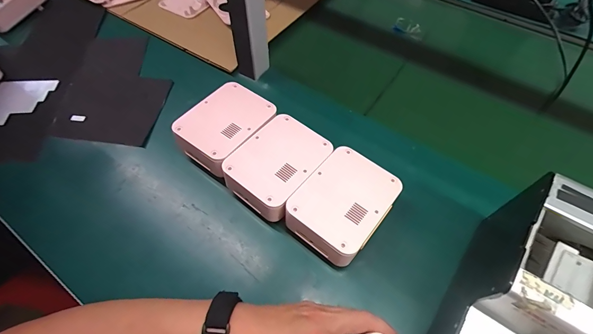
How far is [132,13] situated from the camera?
650 millimetres

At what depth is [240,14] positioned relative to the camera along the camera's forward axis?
0.456 m

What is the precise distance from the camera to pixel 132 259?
41.2 cm

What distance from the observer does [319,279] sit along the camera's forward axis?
41.2cm

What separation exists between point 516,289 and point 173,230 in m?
0.376

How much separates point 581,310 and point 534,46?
0.681m

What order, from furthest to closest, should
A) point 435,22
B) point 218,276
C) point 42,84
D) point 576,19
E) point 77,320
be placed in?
point 435,22 → point 576,19 → point 42,84 → point 218,276 → point 77,320

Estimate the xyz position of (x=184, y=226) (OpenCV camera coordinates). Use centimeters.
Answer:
(-15.1, 8.0, 42.7)

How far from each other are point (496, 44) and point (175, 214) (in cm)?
78.3

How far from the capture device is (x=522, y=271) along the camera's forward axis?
0.248 m

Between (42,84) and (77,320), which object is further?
(42,84)

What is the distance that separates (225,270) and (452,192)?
0.326 meters

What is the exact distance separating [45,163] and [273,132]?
14.33 inches

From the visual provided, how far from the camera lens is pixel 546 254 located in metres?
0.277

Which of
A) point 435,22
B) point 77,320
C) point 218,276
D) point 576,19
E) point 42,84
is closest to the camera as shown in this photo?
point 77,320

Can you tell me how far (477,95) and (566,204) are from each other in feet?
1.214

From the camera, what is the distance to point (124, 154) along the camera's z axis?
482 millimetres

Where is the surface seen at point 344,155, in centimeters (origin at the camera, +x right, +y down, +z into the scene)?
(6.2, -1.5, 41.9)

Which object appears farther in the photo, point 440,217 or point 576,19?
point 576,19

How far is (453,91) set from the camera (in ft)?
1.936

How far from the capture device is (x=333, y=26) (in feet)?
2.326

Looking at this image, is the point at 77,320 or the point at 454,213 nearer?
the point at 77,320

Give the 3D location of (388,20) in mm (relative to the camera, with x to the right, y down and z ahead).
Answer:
(223, -357, 788)
